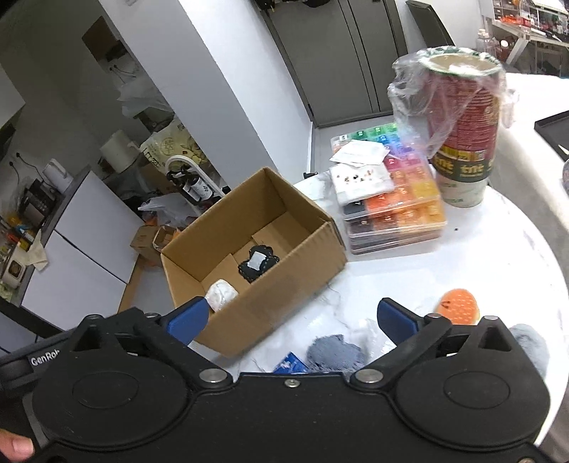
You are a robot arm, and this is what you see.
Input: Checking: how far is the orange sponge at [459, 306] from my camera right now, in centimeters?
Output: Approx. 23.0 cm
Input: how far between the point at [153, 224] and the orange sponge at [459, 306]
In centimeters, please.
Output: Approx. 168.0 cm
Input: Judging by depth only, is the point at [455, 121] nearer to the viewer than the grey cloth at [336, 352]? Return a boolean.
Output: True
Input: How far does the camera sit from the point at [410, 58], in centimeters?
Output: Approx. 23.8 cm
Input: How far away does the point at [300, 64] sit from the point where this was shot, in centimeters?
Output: Approx. 149.3 cm
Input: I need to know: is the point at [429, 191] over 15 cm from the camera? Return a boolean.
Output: True
